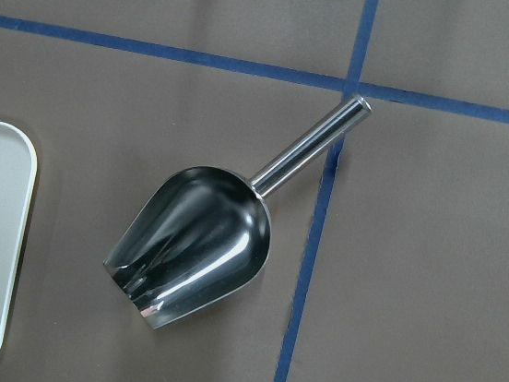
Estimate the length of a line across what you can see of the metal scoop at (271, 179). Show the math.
Physical size: about 23.6 cm
Endpoints: (127, 295), (366, 103)
Size in pixels = sqrt((366 - 127)^2 + (295 - 103)^2) = 307 px
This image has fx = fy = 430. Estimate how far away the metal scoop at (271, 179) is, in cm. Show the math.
Distance = focal length * physical size / size in pixels = 430 * 23.6 / 307 = 33.1 cm
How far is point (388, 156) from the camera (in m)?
0.336
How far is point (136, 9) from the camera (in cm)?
35.6
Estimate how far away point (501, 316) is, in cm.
33.1
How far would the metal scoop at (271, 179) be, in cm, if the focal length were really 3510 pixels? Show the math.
Distance = focal length * physical size / size in pixels = 3510 * 23.6 / 307 = 269.8 cm
